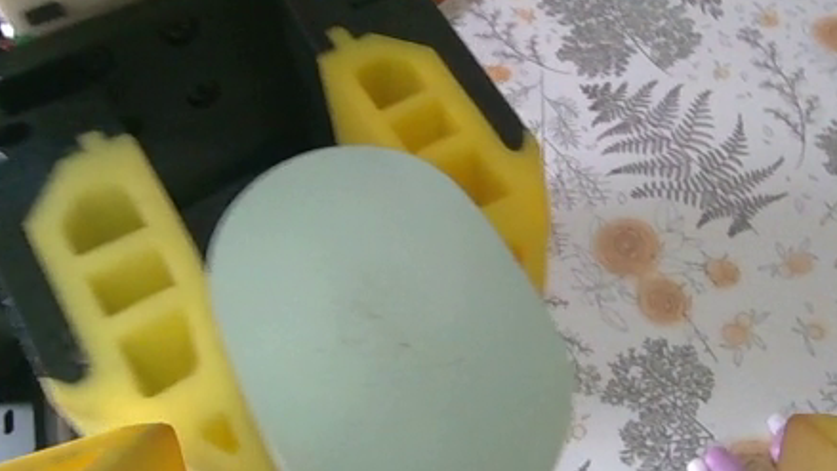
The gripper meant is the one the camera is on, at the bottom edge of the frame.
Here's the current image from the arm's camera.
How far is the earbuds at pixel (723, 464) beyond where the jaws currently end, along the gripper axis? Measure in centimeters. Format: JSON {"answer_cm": 19.4}
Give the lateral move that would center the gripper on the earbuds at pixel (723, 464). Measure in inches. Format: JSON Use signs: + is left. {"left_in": -4.8}
